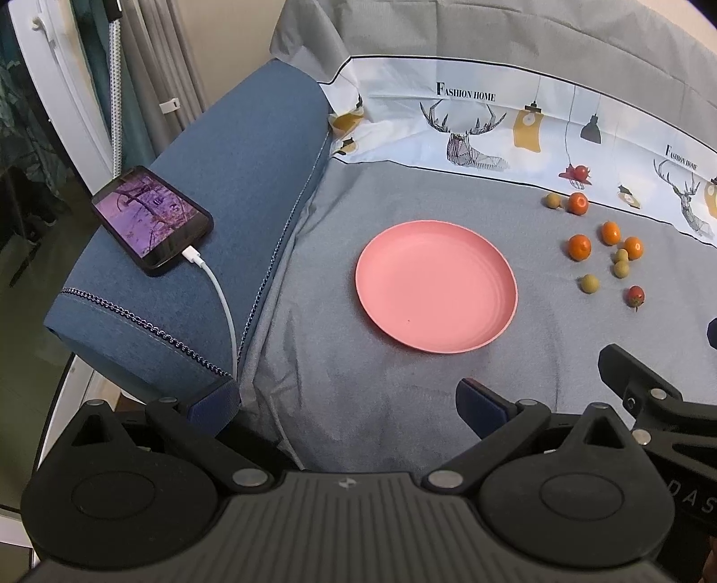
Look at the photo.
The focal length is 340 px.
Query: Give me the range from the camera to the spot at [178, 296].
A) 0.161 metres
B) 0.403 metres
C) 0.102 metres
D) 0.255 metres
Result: D)
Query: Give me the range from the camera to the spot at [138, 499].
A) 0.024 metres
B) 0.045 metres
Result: B)
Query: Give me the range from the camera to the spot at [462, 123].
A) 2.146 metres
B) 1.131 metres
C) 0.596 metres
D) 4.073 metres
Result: C)
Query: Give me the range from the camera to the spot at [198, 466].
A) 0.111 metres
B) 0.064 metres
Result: B)
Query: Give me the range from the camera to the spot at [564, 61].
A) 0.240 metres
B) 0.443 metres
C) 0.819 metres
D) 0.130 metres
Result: B)
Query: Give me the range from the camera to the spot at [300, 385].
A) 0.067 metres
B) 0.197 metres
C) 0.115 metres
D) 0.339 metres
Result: D)
